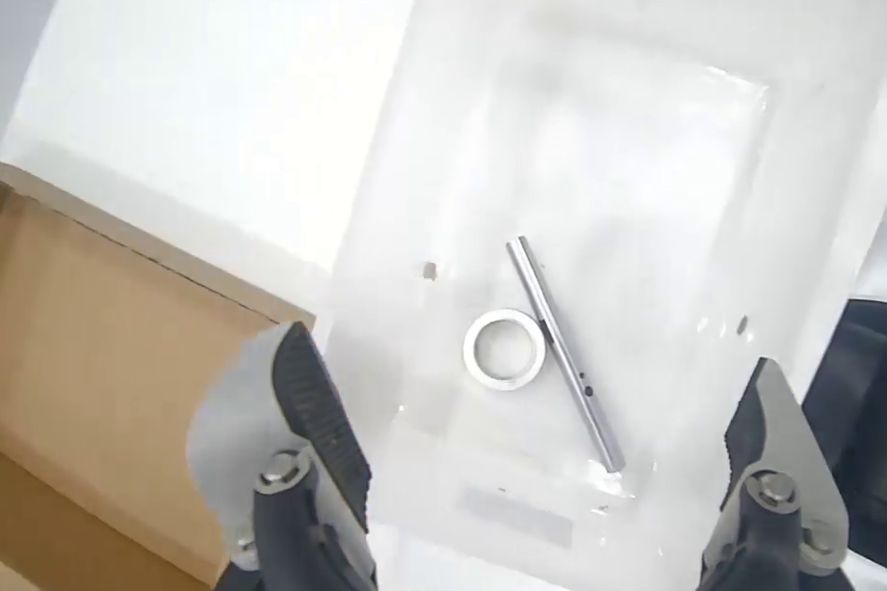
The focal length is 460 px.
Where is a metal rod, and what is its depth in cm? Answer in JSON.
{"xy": [518, 249], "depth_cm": 28.7}
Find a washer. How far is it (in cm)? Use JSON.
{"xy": [522, 320], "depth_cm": 28.8}
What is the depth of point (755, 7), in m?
0.260
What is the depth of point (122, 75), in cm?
31.6
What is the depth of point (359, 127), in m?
0.296
